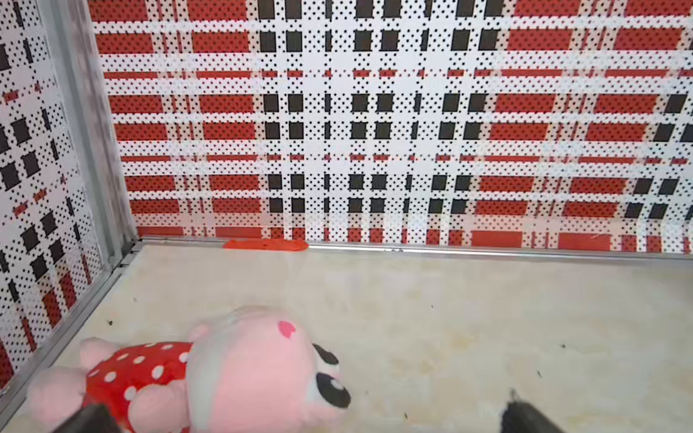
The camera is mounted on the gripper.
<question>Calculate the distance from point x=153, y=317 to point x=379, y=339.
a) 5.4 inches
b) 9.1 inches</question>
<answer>b</answer>
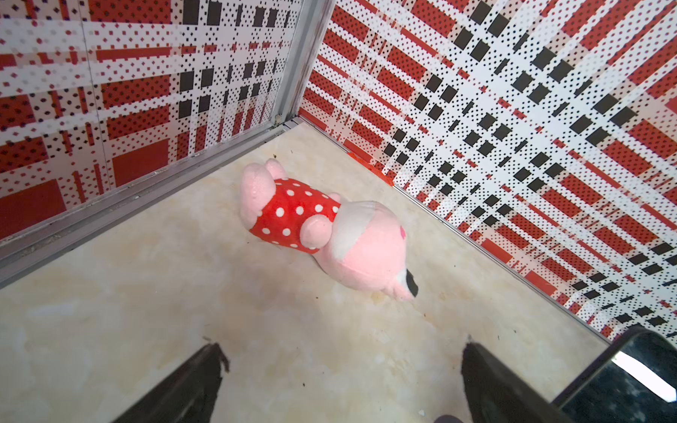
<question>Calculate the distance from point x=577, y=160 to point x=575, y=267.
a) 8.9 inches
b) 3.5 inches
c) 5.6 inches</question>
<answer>a</answer>
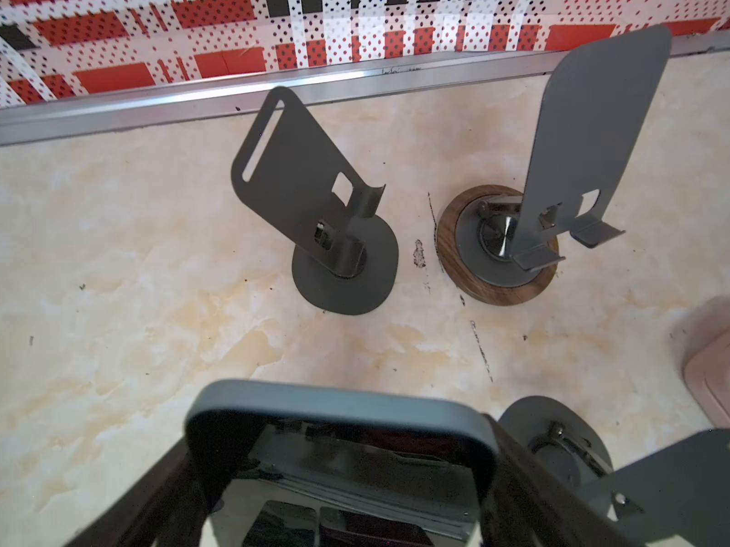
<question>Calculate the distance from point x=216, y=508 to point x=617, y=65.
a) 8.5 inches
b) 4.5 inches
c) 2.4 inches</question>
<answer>a</answer>
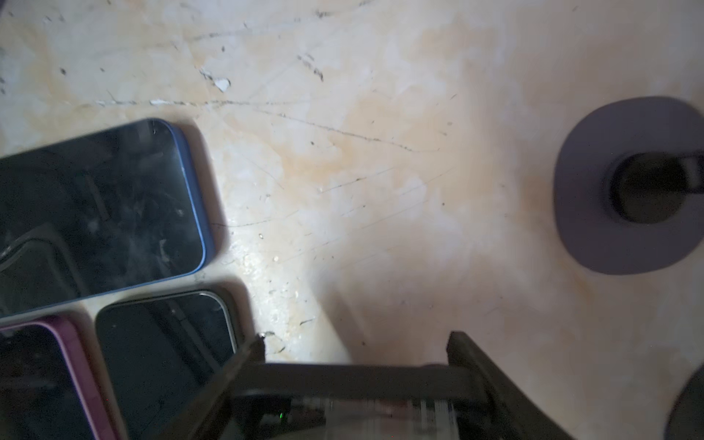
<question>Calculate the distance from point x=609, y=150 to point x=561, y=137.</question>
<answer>1.0 inches.</answer>
